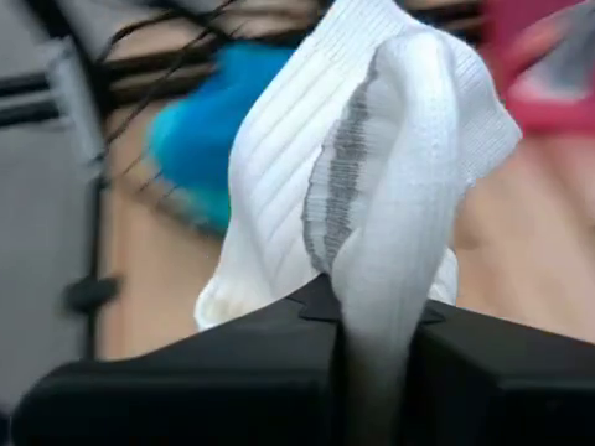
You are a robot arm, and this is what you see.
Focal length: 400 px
Is the spot at pixel 436,212 nearer than 30 mm to the camera or not? (yes/no) -> No.
I'd like the distance from the camera to the spot at pixel 505,413. (in mm) -> 35 mm.
which one closer to camera, the spot at pixel 546,20 or the spot at pixel 39,244? -> The spot at pixel 546,20.
